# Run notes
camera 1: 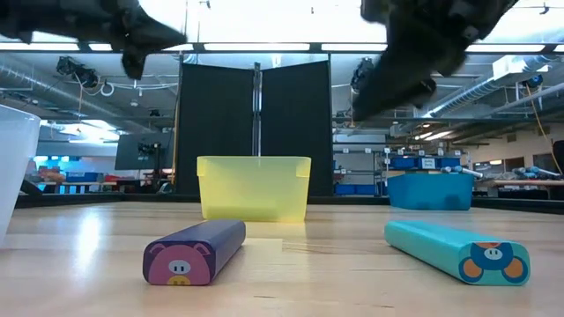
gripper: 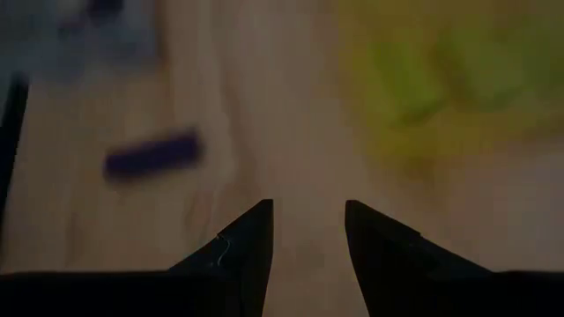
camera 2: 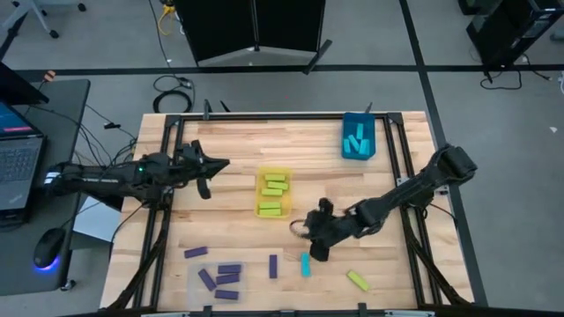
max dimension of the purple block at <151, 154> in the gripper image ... 8.6 cm.
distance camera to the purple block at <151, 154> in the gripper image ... 24.8 cm.
